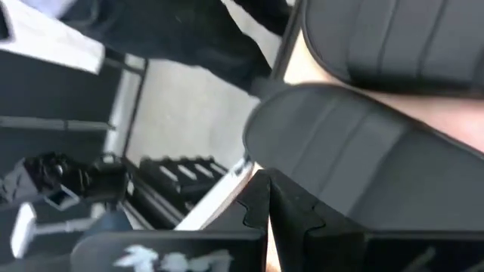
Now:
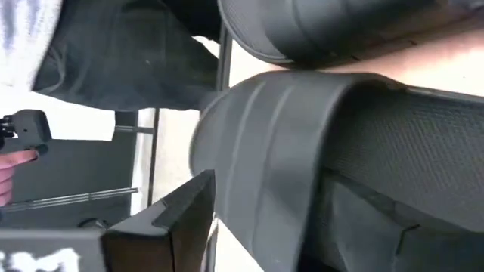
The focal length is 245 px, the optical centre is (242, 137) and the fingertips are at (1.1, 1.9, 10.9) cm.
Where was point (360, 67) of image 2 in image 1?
[398, 99]
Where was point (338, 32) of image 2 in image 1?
[400, 81]
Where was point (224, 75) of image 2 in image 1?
[281, 68]
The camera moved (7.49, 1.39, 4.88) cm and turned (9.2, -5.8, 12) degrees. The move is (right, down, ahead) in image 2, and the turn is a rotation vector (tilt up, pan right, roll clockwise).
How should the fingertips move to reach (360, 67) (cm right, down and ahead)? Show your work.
In image 1: (398, 99)
Lens distortion: small
Without the rotation = (398, 99) rotated by (-9.2, 5.8, -12) degrees = (423, 101)
Disparity in x = 423 - 360 = 63 px
Pixels from centre = 423 - 242 = 181 px
Depth = (focal length * move right - pixels from centre * move ahead) / disparity = (245 * 7.49 - 181 * 4.88) / 63 = (1835.05 - 883.28) / 63 = 951.77 / 63 = 15.1 cm
Right of the camera = (x - centre x) * depth / focal length = (360 - 242) * 15.1 / 245 = 7.3 cm
Down from the camera = (y - centre y) * depth / focal length = (67 - 137) * 15.1 / 245 = -4.3 cm
From the fingertips = (right, down, depth) - fingertips = (7.3, -4.3, 15.1) - (1.1, 1.9, 10.9) = (6.2, -6.2, 4.2) cm
Is that point where the fingertips would close? no
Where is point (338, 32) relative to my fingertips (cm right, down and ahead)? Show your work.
In image 1: (400, 81)
Lens distortion: small
Without the rotation = (400, 81) rotated by (-9.2, 5.8, -12) degrees = (419, 83)
Disparity in x = 419 - 338 = 81 px
Pixels from centre = 419 - 242 = 177 px
Depth = (focal length * move right - pixels from centre * move ahead) / disparity = (245 * 7.49 - 177 * 4.88) / 81 = (1835.05 - 863.76) / 81 = 971.29 / 81 = 12.0 cm
Right of the camera = (x - centre x) * depth / focal length = (338 - 242) * 12.0 / 245 = 4.7 cm
Down from the camera = (y - centre y) * depth / focal length = (32 - 137) * 12.0 / 245 = -5.1 cm
From the fingertips = (right, down, depth) - fingertips = (4.7, -5.1, 12.0) - (1.1, 1.9, 10.9) = (3.6, -7.0, 1.1) cm
Is that point where the fingertips would close? no
